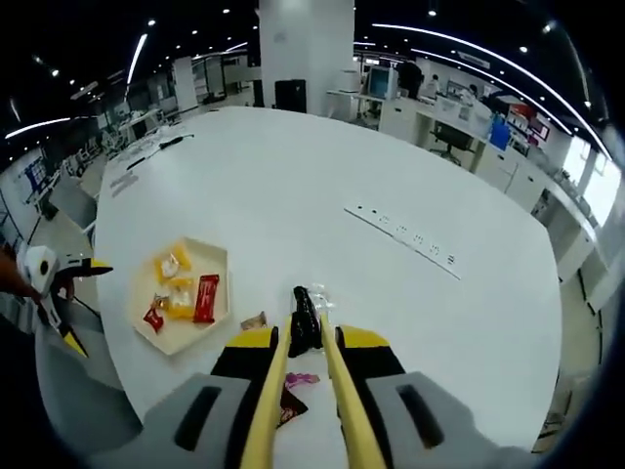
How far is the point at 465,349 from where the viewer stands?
0.224m

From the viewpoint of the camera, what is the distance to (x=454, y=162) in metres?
2.321

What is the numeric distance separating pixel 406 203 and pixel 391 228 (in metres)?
0.114

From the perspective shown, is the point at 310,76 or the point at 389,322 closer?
the point at 389,322

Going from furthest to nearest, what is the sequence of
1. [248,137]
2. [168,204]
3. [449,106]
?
[449,106]
[248,137]
[168,204]

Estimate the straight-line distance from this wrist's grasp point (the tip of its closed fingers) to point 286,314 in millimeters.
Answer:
176

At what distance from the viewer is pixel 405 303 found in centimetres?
29.4

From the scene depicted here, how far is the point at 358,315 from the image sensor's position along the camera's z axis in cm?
28.6

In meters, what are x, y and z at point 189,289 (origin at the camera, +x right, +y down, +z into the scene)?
(-0.198, 0.087, 0.293)

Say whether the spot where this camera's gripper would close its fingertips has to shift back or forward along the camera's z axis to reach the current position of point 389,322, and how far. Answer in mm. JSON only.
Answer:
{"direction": "forward", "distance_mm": 146}

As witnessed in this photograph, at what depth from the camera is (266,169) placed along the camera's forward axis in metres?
0.576

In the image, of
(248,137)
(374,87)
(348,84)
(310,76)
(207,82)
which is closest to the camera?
(248,137)

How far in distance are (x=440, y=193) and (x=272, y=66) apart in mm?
3126

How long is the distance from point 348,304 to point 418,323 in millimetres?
119

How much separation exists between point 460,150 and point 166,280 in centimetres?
349.7

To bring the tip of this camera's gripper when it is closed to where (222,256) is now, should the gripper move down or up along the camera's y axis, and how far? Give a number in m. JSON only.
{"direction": "up", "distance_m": 0.023}

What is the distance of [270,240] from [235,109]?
146.3 cm

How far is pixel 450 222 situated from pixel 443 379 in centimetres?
37.1

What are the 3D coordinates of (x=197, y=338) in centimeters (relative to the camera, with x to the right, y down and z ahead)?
(-15.7, 14.2, 23.3)

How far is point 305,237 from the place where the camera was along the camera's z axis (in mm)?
392

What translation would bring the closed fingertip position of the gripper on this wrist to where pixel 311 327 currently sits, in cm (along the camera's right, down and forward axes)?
(-1.0, 0.6, 0.2)

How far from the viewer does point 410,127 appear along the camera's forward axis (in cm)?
177.5

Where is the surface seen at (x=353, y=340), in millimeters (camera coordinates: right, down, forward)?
(21, 49, 88)

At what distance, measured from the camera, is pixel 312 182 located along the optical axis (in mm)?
526

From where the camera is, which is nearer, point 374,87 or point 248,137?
point 248,137

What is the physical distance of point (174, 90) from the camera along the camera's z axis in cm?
372.1

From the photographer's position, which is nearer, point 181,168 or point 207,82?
point 181,168
